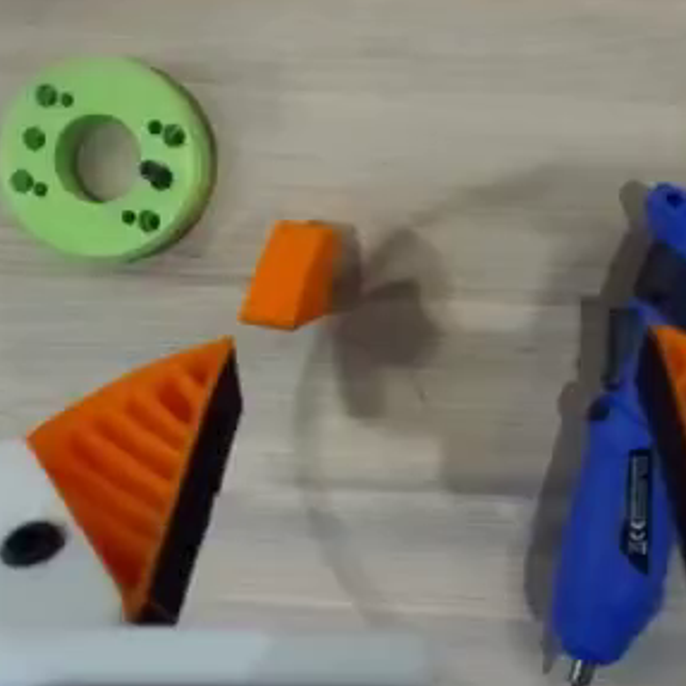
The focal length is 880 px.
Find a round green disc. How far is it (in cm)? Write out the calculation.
Position in the image: (103, 89)
Edges: (1, 158), (211, 158)
Apparent size = 211 - 1 = 210 px
Physical size ~ 9.0 cm
Distance = focal length * physical size / apparent size = 880 * 9.0 / 210 = 37.7 cm
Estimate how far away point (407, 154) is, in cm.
39.3
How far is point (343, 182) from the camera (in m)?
0.394
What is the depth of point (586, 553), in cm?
36.0
